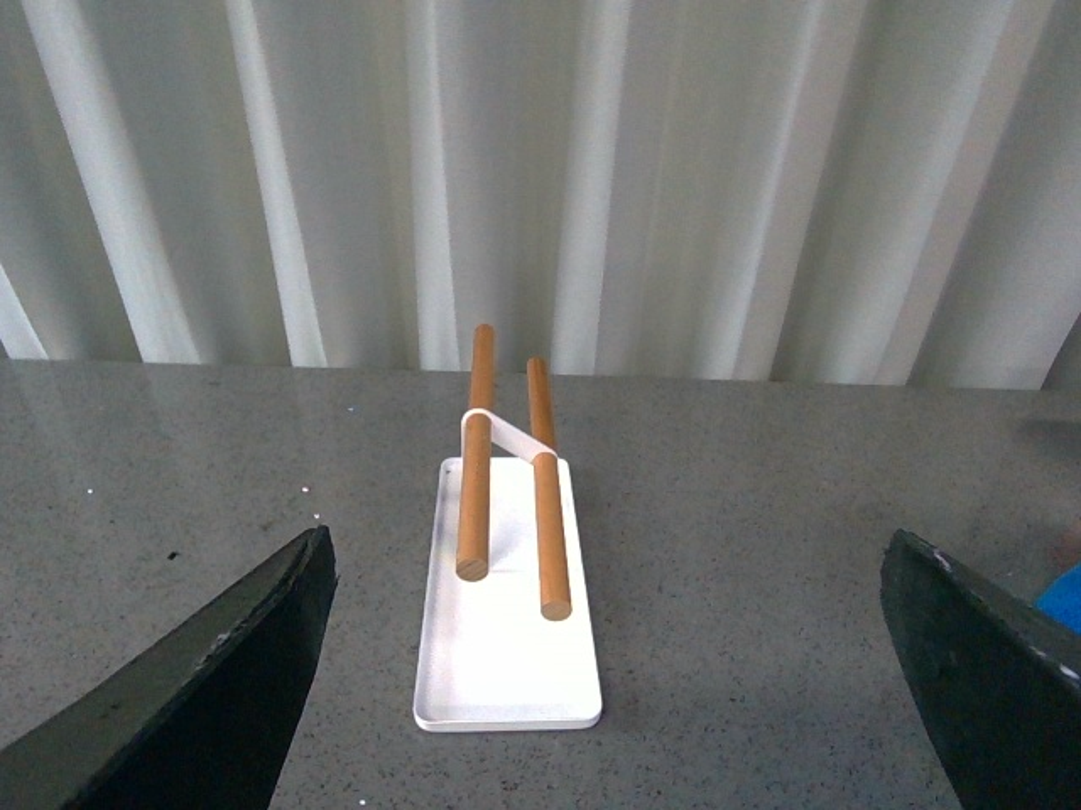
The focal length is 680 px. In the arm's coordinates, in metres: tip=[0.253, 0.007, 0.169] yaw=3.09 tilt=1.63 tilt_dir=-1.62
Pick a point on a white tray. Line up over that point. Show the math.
White tray: pixel (500, 667)
Going straight down, the gripper lands: below the picture
Error right in the picture ≈ -0.025 m
Error up in the picture ≈ 0.212 m
Picture right, in the arm's axes = (cos(yaw), sin(yaw)) = (cos(3.09), sin(3.09)) = (-0.999, 0.052)
Picture up, in the arm's axes = (-sin(yaw), cos(yaw)) = (-0.052, -0.999)
Move = error right × picture right + error up × picture up = -0.025 × (-0.999, 0.052) + 0.212 × (-0.052, -0.999) = (0.014, -0.213) m
Goal = tip + move = (0.253, 0.007) + (0.014, -0.213) = (0.267, -0.206) m
Distance to move = √(0.014² + (-0.213)²) = 0.213 m
Already lined up (within 0.02 m)? 0.213 ≥ 0.02, so no
